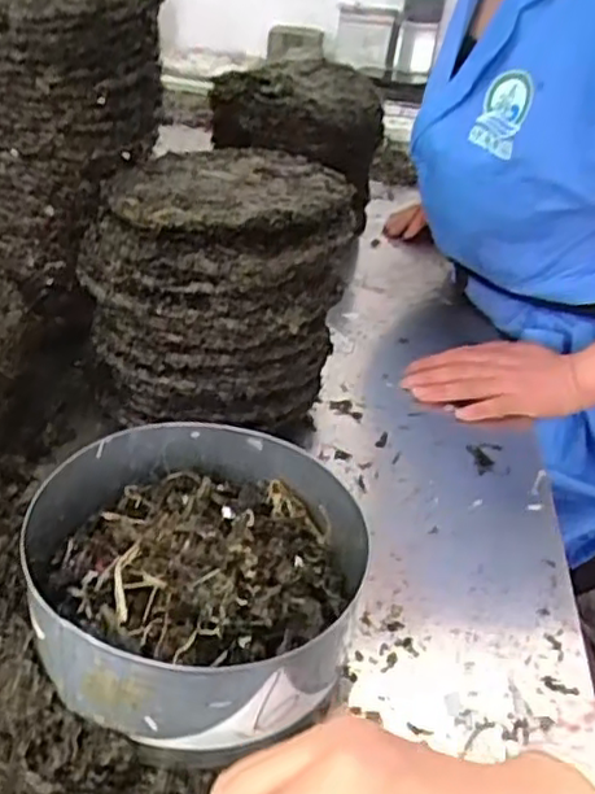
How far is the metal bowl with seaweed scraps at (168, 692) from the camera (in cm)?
49.3
